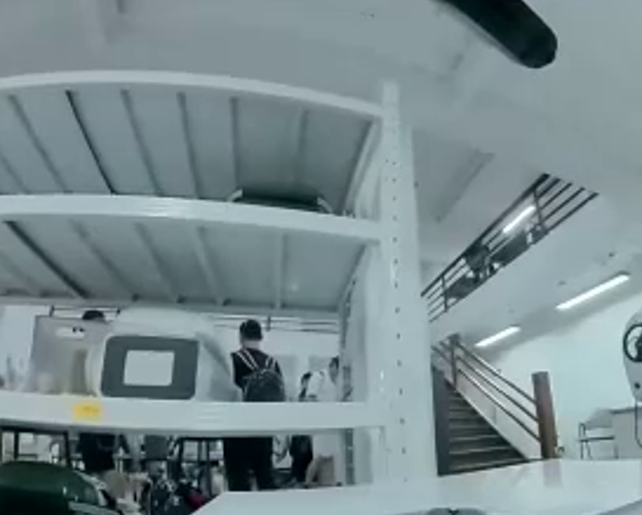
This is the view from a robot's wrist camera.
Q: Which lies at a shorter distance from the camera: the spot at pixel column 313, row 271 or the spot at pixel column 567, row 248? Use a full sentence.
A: Comparing how far the spot at pixel column 313, row 271 and the spot at pixel column 567, row 248 are from the camera, the nearer is the spot at pixel column 313, row 271.
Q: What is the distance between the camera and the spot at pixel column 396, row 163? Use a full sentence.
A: The distance between the camera and the spot at pixel column 396, row 163 comes out to 955 millimeters.
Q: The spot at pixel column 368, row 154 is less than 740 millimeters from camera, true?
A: No.
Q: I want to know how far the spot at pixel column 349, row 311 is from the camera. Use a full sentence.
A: The depth of the spot at pixel column 349, row 311 is 1202 millimeters.
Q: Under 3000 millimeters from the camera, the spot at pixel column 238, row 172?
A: Yes.
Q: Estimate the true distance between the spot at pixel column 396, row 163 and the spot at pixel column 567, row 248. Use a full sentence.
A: The straight-line distance between the spot at pixel column 396, row 163 and the spot at pixel column 567, row 248 is 3376 millimeters.
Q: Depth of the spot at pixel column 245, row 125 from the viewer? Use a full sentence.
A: The spot at pixel column 245, row 125 has a depth from the camera of 1166 millimeters.
